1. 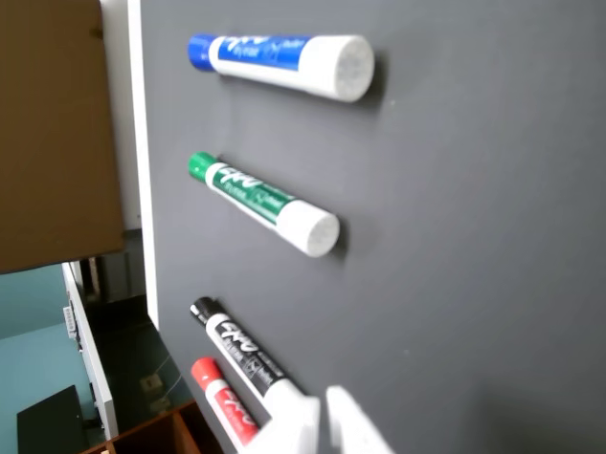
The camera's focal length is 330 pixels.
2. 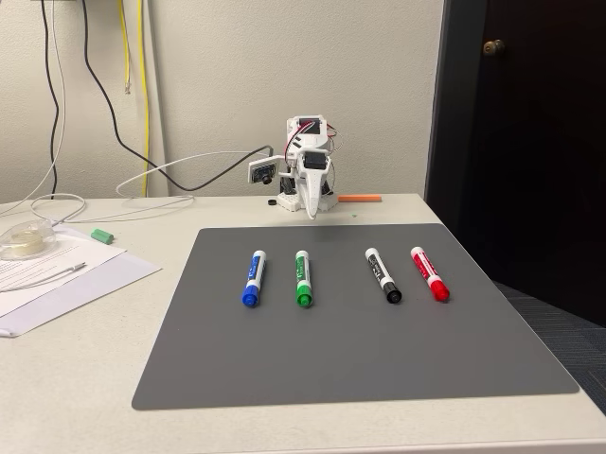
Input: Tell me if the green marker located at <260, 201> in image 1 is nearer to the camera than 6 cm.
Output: No
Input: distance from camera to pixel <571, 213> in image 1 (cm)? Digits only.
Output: 7.3
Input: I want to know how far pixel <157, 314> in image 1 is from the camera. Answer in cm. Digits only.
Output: 40.1
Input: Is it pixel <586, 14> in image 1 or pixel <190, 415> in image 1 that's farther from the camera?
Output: pixel <190, 415> in image 1
